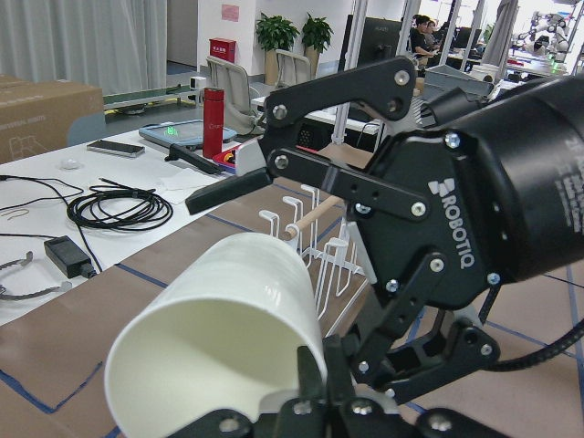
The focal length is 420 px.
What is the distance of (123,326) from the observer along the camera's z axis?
23.08 inches

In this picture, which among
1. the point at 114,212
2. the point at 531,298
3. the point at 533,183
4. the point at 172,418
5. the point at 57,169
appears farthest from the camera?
the point at 57,169

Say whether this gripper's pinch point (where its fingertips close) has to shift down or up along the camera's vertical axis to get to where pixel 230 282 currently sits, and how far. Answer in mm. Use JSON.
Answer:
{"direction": "up", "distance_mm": 35}

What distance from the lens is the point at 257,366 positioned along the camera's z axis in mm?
199

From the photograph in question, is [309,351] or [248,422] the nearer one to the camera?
[248,422]

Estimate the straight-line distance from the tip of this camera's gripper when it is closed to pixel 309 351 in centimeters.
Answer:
1.7

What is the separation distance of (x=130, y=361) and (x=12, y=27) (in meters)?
3.858

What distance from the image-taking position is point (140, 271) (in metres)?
0.697

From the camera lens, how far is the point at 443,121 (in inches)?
7.65

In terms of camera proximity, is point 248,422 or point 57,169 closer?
point 248,422

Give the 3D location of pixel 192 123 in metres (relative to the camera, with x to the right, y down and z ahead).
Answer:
(-0.389, -0.358, 1.594)

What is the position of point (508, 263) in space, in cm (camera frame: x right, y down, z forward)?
(8.4, 1.8, 16.7)

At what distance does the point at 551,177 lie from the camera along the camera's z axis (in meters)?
0.149

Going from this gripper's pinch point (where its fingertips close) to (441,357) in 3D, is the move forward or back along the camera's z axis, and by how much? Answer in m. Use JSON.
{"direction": "forward", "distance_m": 0.032}

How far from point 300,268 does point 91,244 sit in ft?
2.625

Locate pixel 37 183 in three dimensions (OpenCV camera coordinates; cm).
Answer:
(-66.1, -8.9, 107.8)

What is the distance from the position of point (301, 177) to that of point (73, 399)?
457mm

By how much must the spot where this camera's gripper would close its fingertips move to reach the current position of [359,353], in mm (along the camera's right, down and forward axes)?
(16, 1, 24)

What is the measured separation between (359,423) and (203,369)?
109 millimetres

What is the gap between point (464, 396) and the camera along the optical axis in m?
0.556

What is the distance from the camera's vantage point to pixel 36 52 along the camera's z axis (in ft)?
10.859

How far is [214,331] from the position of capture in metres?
0.203

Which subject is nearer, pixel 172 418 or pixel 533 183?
pixel 533 183

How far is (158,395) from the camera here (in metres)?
0.177

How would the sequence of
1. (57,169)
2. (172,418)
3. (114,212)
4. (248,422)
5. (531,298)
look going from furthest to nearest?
(57,169)
(114,212)
(531,298)
(172,418)
(248,422)

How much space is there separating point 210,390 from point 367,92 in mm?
146

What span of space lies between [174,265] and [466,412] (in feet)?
1.622
